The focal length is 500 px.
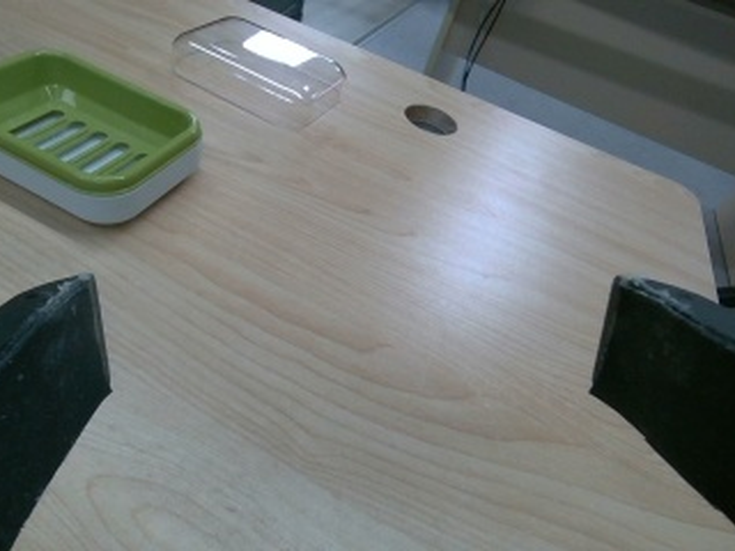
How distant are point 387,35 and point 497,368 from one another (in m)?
2.385

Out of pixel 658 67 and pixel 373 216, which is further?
pixel 658 67

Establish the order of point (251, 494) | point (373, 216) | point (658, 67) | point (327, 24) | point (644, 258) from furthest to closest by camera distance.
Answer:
point (327, 24) > point (658, 67) > point (644, 258) > point (373, 216) > point (251, 494)

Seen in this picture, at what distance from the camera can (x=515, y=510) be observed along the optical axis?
0.221 meters

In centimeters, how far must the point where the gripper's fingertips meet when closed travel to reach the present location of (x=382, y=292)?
17.3

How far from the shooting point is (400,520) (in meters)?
0.204

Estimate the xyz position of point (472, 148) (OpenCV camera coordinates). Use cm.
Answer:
(8.6, -10.7, 42.7)

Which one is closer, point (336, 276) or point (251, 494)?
point (251, 494)

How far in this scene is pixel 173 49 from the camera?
384 mm

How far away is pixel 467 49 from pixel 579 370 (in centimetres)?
133.8

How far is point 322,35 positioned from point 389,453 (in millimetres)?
444

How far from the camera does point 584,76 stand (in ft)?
4.623

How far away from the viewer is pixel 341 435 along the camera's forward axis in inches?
8.70

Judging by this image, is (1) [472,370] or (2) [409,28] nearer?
(1) [472,370]

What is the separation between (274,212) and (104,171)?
10.2cm

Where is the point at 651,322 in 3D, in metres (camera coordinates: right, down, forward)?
(0.043, 0.007, 0.080)

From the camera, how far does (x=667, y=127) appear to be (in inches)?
57.18

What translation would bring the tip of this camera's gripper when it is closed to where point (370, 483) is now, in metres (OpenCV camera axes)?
(0.002, 0.081, 0.097)

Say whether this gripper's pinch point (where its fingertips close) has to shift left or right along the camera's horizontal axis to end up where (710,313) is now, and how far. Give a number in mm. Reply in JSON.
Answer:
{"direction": "right", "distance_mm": 50}

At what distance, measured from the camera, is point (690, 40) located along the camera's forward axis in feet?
4.274

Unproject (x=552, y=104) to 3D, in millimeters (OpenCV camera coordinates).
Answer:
(538, -502, 1513)

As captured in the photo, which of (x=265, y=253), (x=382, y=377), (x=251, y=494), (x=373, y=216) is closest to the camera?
(x=251, y=494)

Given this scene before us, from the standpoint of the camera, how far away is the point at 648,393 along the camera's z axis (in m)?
0.082

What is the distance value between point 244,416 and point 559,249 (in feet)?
0.821

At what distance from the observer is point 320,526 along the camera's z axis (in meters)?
0.192

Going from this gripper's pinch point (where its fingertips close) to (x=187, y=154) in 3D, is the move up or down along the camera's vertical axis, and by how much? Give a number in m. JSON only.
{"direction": "up", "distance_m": 0.077}

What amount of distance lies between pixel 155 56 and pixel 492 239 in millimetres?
311
